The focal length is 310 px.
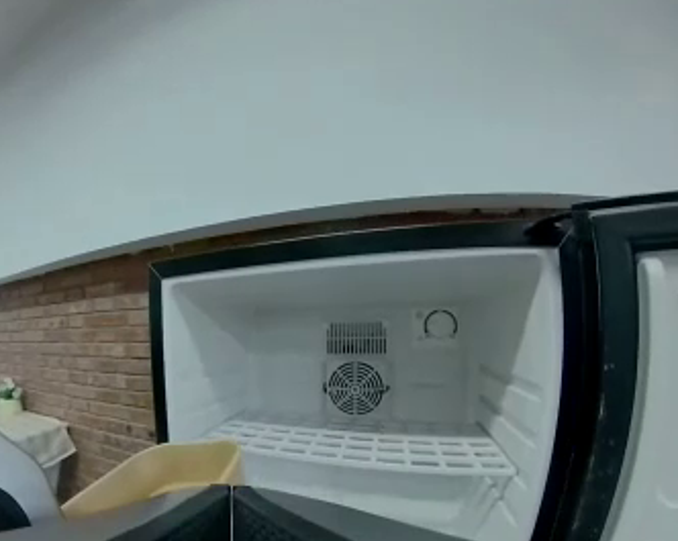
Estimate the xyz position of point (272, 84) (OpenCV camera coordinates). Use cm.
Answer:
(-15.3, -51.3, 79.8)

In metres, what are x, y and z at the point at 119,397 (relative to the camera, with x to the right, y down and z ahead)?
(-0.773, 0.443, 0.852)

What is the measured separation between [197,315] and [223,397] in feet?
0.449

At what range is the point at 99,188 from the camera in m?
0.841

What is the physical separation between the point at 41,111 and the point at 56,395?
1.354 metres

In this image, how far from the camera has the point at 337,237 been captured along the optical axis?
28.0 cm

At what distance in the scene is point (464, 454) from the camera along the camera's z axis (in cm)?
30.8

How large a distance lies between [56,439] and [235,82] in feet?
4.847

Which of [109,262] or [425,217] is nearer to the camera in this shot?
[425,217]

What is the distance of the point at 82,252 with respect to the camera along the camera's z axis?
81.9 cm

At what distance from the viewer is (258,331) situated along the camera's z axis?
19.40 inches

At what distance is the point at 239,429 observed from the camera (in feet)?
1.205

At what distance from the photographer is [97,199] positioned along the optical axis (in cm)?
83.7

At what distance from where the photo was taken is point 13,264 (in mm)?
878

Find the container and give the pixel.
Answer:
[160,476]

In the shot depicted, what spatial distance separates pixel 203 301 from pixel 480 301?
0.366 metres

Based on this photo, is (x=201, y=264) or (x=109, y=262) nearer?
(x=201, y=264)

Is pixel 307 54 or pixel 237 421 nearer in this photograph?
pixel 237 421
